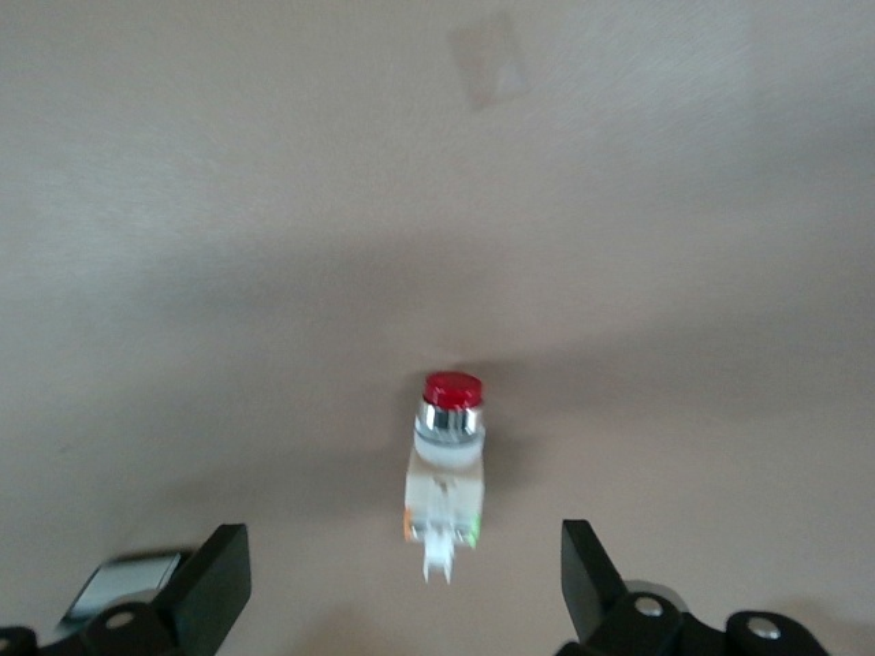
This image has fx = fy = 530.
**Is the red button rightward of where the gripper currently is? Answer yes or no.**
Yes.

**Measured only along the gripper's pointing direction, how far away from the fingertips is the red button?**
Approximately 5.7 centimeters.

